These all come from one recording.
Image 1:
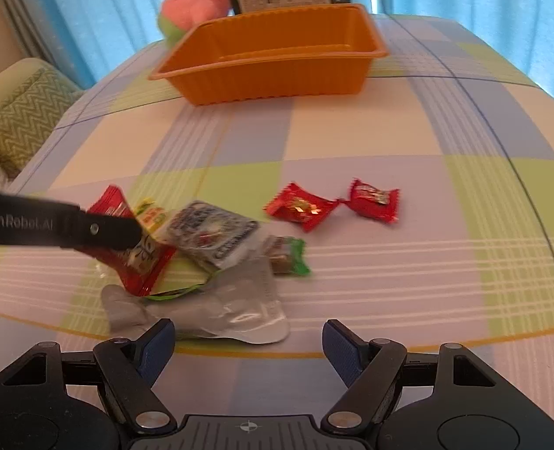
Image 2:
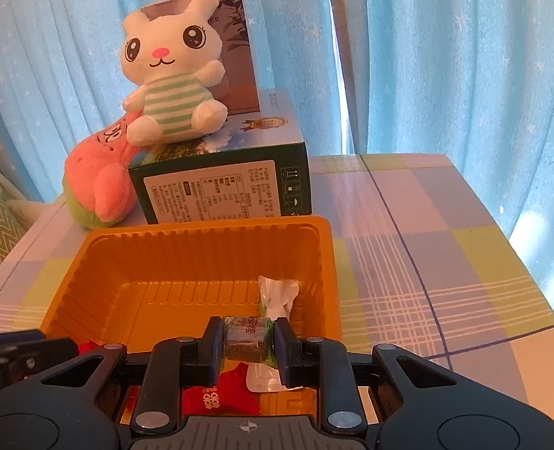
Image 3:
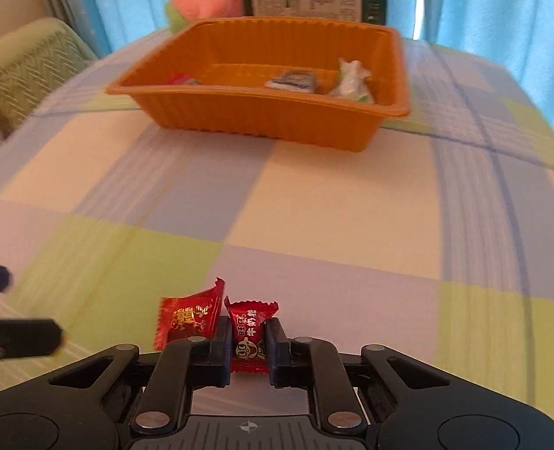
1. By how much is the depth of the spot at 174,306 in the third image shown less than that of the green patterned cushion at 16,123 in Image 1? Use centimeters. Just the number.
72.7
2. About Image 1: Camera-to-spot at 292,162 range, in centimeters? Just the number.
28.3
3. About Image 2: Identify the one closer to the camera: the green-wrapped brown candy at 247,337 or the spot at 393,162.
green-wrapped brown candy at 247,337
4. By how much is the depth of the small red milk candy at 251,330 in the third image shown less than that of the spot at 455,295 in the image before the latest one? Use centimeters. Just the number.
17.7
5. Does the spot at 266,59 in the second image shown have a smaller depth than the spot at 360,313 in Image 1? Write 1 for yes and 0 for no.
0
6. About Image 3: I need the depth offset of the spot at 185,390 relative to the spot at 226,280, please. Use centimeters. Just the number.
-13.3
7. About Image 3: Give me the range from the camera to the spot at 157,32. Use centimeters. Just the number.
63.5
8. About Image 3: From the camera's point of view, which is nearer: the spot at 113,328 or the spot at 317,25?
spot at 113,328
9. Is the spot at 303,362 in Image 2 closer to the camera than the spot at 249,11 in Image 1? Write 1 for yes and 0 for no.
1
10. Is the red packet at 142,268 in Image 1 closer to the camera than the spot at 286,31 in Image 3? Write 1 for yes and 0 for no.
1
